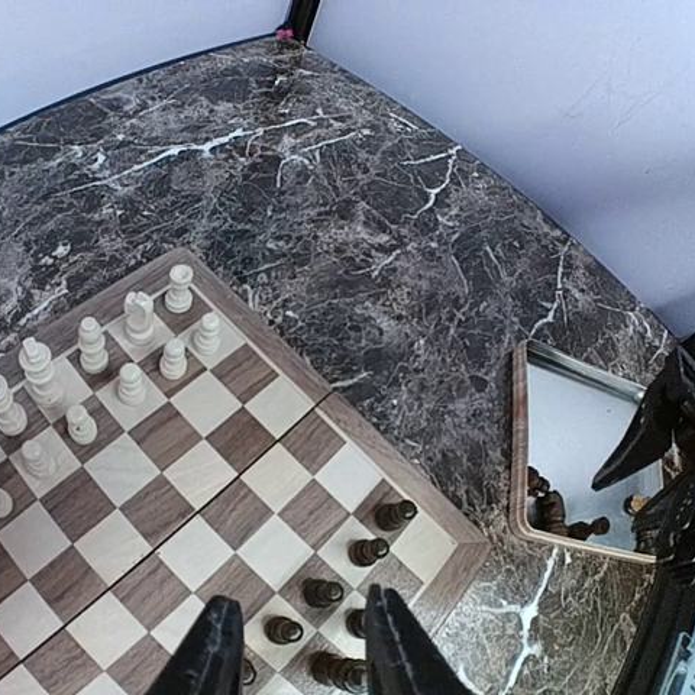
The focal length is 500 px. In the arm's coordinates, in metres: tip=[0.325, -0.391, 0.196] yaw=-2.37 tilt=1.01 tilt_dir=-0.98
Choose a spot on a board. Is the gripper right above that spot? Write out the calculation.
Board: at (233, 485)
Where the gripper would land: (211, 623)
Offset right in the picture ≈ 0.006 m
Offset up in the picture ≈ 0.074 m
Picture right, in the arm's axes = (cos(yaw), sin(yaw)) = (cos(-2.37), sin(-2.37)) = (-0.717, -0.697)
Picture up, in the arm's axes = (-sin(yaw), cos(yaw)) = (0.697, -0.717)
Move = offset right × picture right + offset up × picture up = 0.006 × (-0.717, -0.697) + 0.074 × (0.697, -0.717) = (0.047, -0.057) m
New position = tip + move = (0.325, -0.391) + (0.047, -0.057) = (0.372, -0.448) m
Length of the move = √(0.047² + (-0.057)²) = 0.074 m
Lined up (within 0.02 m)? 0.074 ≥ 0.02, so no
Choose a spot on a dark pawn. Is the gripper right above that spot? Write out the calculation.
Dark pawn: at (394, 514)
Where the gripper would land: (211, 623)
Offset right in the picture ≈ 0.089 m
Offset up in the picture ≈ 0.057 m
Picture right, in the arm's axes = (cos(yaw), sin(yaw)) = (cos(-2.37), sin(-2.37)) = (-0.717, -0.697)
Picture up, in the arm's axes = (-sin(yaw), cos(yaw)) = (0.697, -0.717)
Move = offset right × picture right + offset up × picture up = 0.089 × (-0.717, -0.697) + 0.057 × (0.697, -0.717) = (-0.024, -0.103) m
New position = tip + move = (0.325, -0.391) + (-0.024, -0.103) = (0.301, -0.494) m
Length of the move = √((-0.024)² + (-0.103)²) = 0.106 m
Lined up (within 0.02 m)? 0.106 ≥ 0.02, so no
